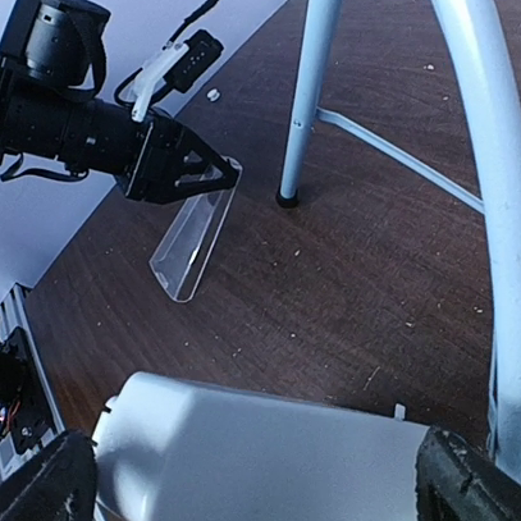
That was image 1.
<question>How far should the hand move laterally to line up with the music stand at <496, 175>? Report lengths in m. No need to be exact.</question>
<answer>0.05 m to the right</answer>
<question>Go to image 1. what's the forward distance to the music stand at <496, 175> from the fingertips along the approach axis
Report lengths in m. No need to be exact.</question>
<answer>0.02 m</answer>
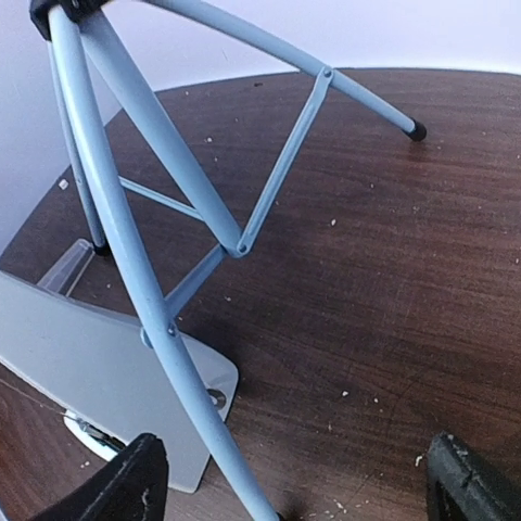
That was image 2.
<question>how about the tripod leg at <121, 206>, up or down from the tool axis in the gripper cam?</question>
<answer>Up</answer>
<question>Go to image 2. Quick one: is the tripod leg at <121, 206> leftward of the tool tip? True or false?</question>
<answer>True</answer>
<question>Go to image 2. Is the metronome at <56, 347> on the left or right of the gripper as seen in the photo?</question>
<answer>Left</answer>
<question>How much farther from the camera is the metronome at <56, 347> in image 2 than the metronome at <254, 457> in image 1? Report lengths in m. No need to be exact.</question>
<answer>0.05 m</answer>
